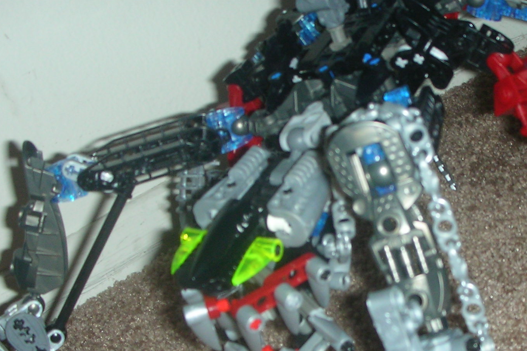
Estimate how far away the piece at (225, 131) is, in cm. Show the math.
Opposite edges: (219, 108), (233, 151)
Physical size ≈ 2.3 cm
Size in pixels = √((233 − 219)² + (151 − 108)²) = 45 px
Focal length ≈ 1100 px
Depth = focal length × physical size ÷ size in pixels = 1100 × 2.3 ÷ 45 = 56.2 cm
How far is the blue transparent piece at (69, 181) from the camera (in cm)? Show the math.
Opposite edges: (72, 153), (72, 201)
Physical size ≈ 2.1 cm
Size in pixels = 201 − 153 = 48 px
Depth = focal length × physical size ÷ size in pixels = 1100 × 2.1 ÷ 48 = 48.1 cm
